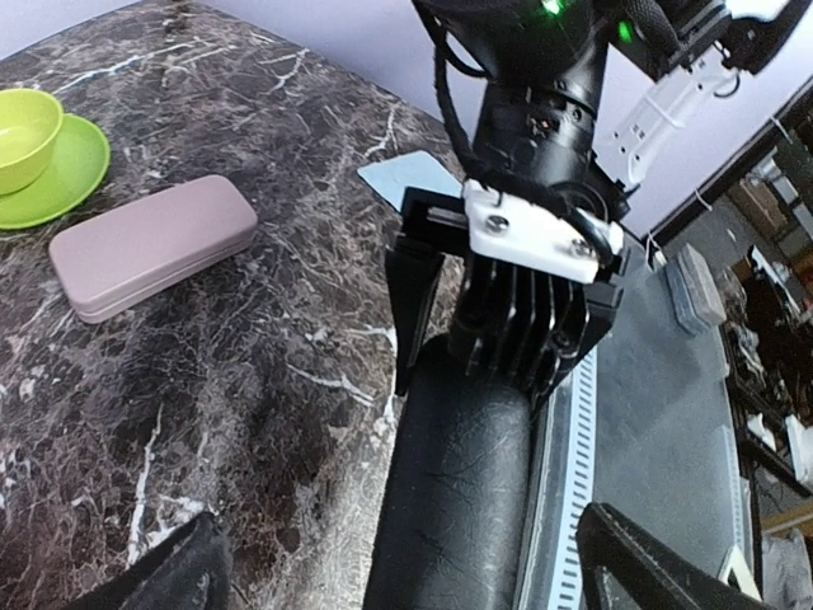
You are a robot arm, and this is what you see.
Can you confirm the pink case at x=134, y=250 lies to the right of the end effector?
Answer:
no
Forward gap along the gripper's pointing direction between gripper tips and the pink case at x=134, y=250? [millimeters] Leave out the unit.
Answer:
199
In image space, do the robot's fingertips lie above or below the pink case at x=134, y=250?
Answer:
below
